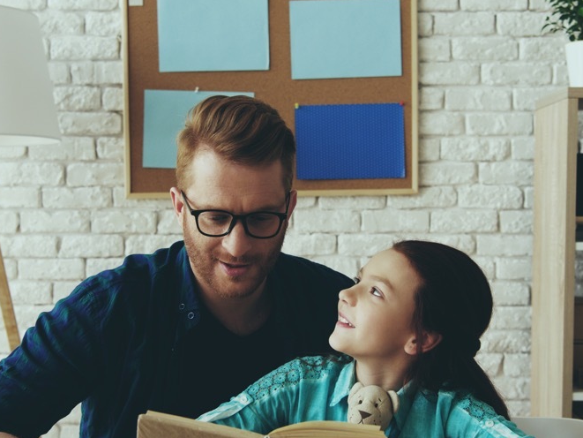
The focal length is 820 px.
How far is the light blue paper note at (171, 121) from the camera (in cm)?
287.5
